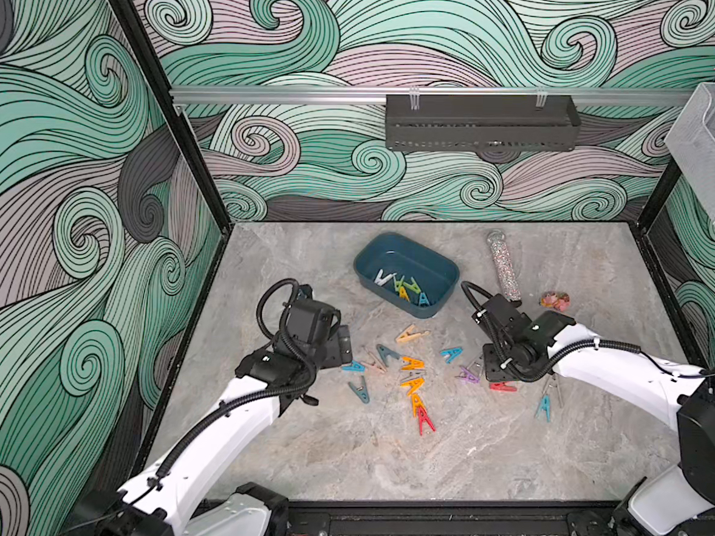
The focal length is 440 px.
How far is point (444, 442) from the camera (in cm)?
85.6
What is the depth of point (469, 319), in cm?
103.9
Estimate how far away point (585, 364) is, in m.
0.560
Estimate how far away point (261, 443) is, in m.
0.858
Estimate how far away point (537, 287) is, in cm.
109.7
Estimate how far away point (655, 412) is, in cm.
49.7
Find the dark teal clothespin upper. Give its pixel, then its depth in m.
(384, 352), 0.968 m
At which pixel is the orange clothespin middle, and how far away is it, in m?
(412, 385), 0.924 m
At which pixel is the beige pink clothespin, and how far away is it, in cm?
(376, 364), 94.7 cm
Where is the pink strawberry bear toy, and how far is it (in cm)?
(561, 300), 102.5 cm
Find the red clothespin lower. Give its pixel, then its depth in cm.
(423, 417), 87.9 cm
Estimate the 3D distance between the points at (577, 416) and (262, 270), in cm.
81.3
